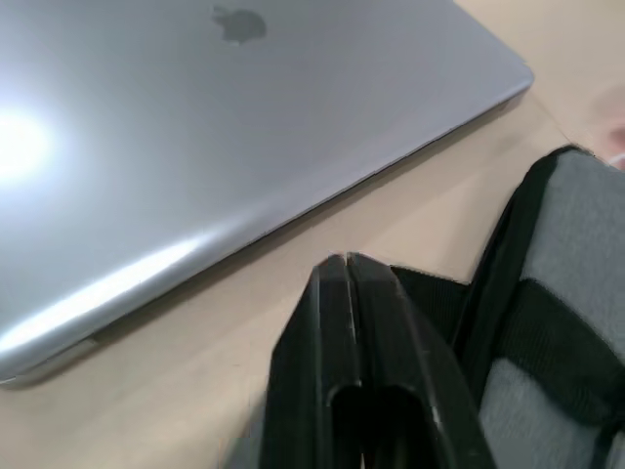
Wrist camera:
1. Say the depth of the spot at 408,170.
That's 0.194 m.
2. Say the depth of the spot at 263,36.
That's 0.191 m.
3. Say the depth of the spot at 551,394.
That's 0.123 m.
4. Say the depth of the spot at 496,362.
That's 0.126 m.
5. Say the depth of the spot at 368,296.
That's 0.072 m.
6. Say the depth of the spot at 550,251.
That's 0.149 m.
